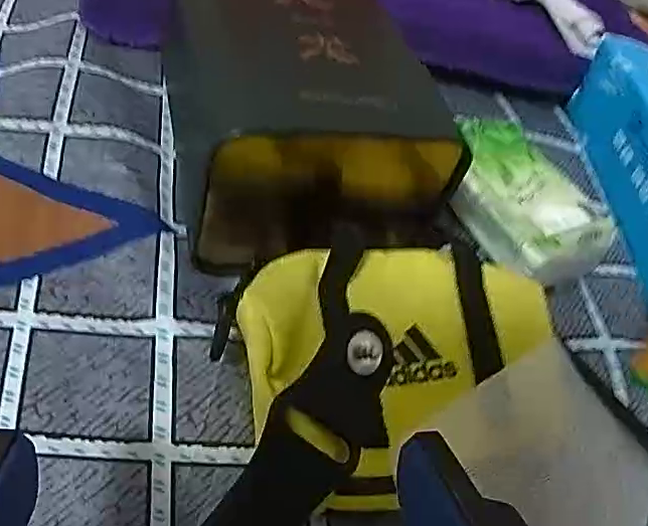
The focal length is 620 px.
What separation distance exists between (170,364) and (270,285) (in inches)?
1.57

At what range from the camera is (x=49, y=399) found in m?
0.156

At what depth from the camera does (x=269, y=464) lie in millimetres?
133

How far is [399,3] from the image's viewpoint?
338 mm

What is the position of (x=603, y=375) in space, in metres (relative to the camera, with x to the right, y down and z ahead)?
(0.110, 0.042, 0.221)

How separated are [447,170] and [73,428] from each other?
0.432ft

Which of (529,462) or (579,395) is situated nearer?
(529,462)

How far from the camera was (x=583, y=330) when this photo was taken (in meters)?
0.232

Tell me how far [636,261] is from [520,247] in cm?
9.1

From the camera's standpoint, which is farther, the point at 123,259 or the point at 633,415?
the point at 633,415

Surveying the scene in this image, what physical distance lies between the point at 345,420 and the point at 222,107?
0.283 ft

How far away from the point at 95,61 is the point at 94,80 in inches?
0.56

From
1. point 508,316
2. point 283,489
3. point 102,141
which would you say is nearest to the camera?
point 283,489

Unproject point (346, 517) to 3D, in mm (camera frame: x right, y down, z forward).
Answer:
(8, 70, 161)

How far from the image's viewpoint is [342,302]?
0.580 ft

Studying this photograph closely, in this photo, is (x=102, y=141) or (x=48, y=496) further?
(x=102, y=141)

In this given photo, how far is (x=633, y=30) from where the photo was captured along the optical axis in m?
0.380

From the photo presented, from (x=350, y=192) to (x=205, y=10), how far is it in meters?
0.075

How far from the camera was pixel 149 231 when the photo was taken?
0.197 m

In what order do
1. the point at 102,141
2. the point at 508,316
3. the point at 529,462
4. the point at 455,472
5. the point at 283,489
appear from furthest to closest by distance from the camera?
the point at 102,141
the point at 508,316
the point at 529,462
the point at 283,489
the point at 455,472

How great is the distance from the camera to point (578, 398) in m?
0.193

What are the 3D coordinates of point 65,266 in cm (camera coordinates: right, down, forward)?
(-8.0, 0.1, 18.1)

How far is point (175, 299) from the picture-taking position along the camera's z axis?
186 mm
